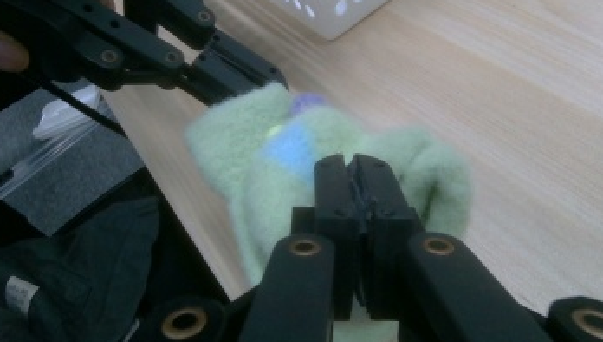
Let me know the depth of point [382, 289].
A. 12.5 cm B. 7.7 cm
B. 7.7 cm

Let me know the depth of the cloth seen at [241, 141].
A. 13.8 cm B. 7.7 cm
A. 13.8 cm

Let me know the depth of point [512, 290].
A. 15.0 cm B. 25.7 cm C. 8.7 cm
A. 15.0 cm

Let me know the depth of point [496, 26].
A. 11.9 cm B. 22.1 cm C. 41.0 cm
B. 22.1 cm

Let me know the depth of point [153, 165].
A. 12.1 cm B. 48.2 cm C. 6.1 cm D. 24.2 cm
D. 24.2 cm

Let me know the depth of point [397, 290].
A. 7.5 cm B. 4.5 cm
A. 7.5 cm

